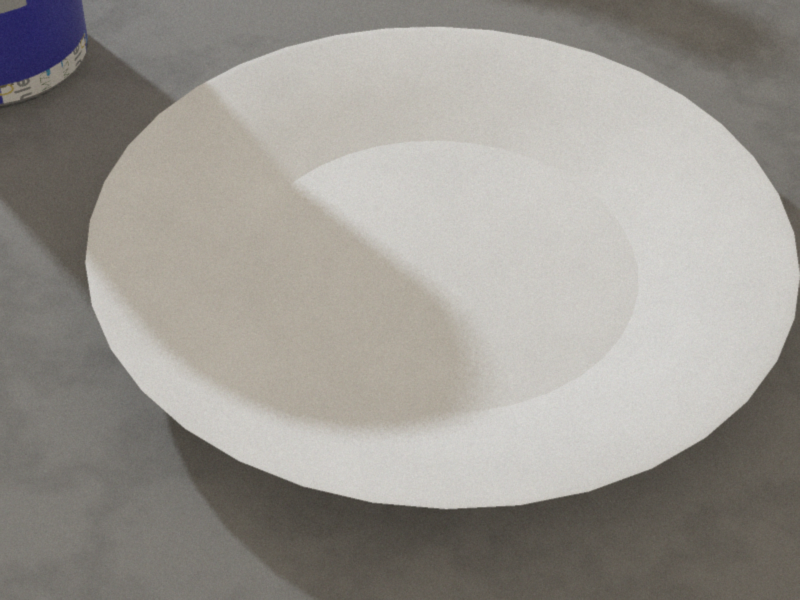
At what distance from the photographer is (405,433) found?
43.5cm

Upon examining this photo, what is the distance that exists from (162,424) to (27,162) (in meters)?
0.138

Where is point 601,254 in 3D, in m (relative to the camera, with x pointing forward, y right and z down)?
(0.498, 0.068, -0.015)

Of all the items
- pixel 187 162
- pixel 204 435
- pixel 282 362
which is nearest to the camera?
pixel 204 435

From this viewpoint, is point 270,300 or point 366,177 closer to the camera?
point 270,300

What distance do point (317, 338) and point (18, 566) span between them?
116 mm

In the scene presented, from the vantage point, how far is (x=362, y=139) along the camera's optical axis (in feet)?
1.766

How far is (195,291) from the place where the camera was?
47.5cm

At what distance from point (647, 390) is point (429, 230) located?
4.02 inches

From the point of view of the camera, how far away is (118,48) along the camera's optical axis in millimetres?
586

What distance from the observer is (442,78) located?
55.3cm

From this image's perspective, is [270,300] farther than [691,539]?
Yes

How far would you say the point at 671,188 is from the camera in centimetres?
51.2

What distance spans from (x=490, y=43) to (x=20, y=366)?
0.705 ft

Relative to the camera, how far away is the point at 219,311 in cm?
47.1

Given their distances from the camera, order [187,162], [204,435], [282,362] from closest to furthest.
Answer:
[204,435]
[282,362]
[187,162]

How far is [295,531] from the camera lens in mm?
420

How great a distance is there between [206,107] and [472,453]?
178 mm

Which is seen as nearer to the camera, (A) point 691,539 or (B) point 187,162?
(A) point 691,539

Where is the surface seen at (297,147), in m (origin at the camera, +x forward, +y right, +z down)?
(0.531, -0.037, -0.054)

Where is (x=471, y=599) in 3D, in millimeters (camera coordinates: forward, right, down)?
(404, 19, 82)

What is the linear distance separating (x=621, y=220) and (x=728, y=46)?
4.88 inches

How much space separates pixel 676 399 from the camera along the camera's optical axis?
17.21 inches
